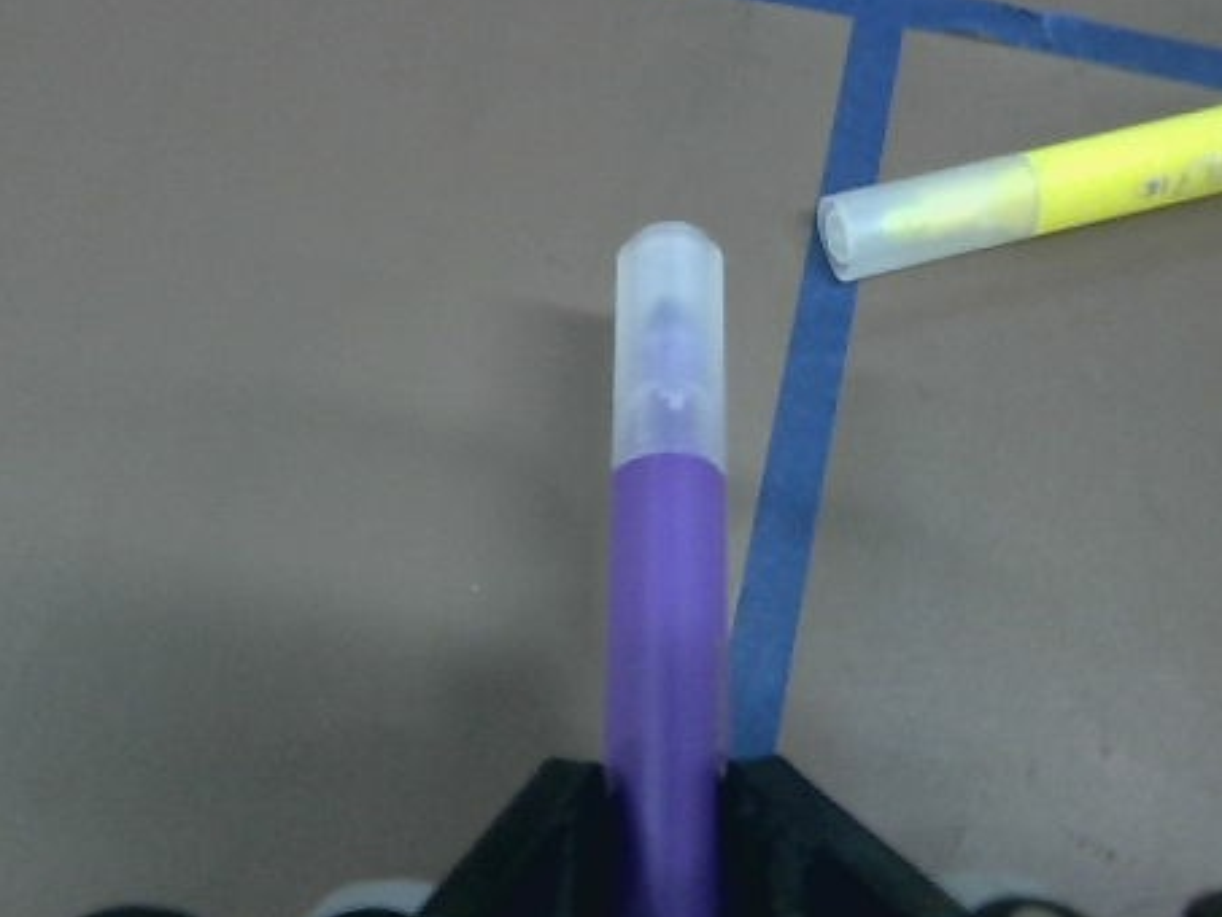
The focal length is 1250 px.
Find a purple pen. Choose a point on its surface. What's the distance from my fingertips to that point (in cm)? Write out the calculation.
Where the fingertips would meet: at (660, 820), depth: about 16.0 cm
Purple pen: at (667, 610), depth: about 15.7 cm
Forward = object depth - fingertip depth = 15.7 - 16.0 = -0.3 cm
Right of the fingertips: about 0.1 cm
Down from the fingertips: about -2.7 cm
Total distance = sqrt(forward^2 + right^2 + down^2) = sqrt((-0.3)^2 + 0.1^2 + (-2.7)^2) = 2.7 cm
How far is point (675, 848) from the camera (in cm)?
14.4
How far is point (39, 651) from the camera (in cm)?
19.9
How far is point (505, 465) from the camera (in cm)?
21.0
